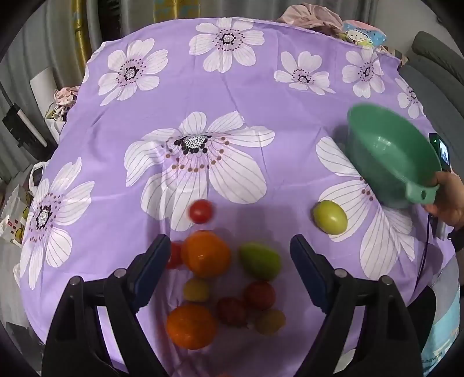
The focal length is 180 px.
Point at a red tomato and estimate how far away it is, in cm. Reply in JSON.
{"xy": [200, 211], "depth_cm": 19.3}
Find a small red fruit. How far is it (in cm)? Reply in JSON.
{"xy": [175, 255], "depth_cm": 15.7}
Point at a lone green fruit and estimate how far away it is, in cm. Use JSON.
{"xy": [330, 217], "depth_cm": 17.6}
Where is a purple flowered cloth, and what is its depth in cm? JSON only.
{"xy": [261, 95], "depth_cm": 39.7}
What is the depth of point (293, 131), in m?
0.27
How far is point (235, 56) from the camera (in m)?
0.46
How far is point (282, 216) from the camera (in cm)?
20.8
